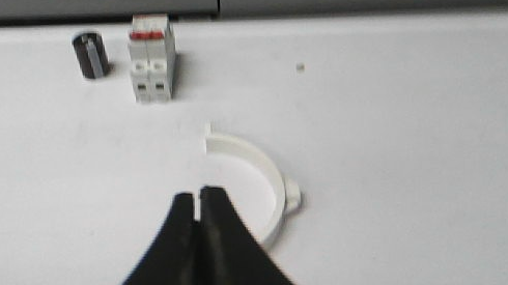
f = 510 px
Input: How far away does the small dark cylinder located at (88,45) sit from the point where this was shot? Round it. Reply in plain English.
Output: Approximately 0.50 m.
Input: What would you say the width of the small dark cylinder located at (88,45) is? Round it. Reply in plain English.
Output: Just about 0.03 m.
Input: How long is the small dark cylinder located at (88,45), as best you can tell? Round it. Reply in plain English.
Output: Around 0.05 m, longest side.
